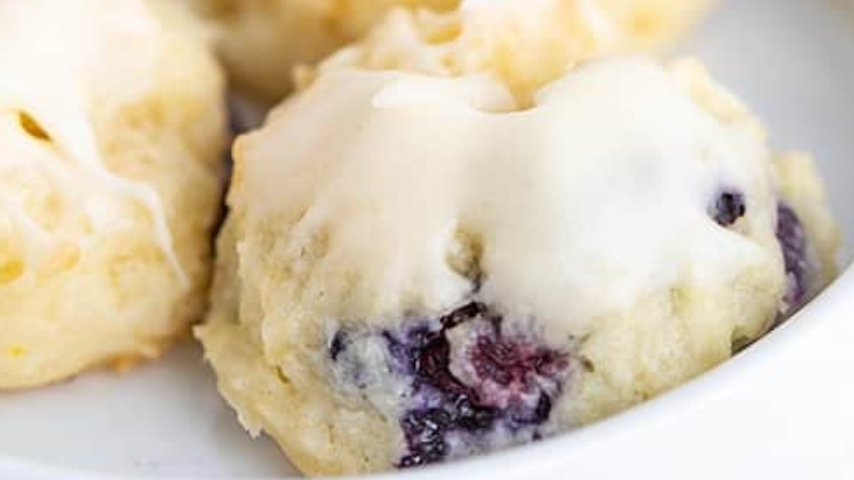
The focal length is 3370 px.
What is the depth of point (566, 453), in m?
0.284
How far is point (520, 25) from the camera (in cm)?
31.6
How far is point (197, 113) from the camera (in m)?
0.324
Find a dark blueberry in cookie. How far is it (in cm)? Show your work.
Pixel: (456, 380)
Opposite edges: (329, 355), (557, 395)
Span in the image = sqrt((557 - 329)^2 + (395 - 355)^2) = 231 px
Physical span ≈ 2.0 cm
Distance = focal length * physical span / span in the image = 3370 * 2.0 / 231 = 29.2 cm
